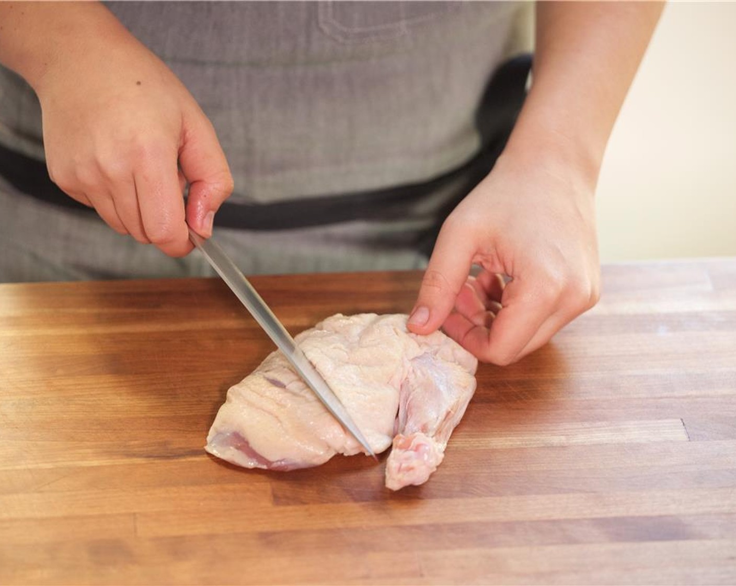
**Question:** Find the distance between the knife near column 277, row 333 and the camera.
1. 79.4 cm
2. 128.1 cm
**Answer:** 1

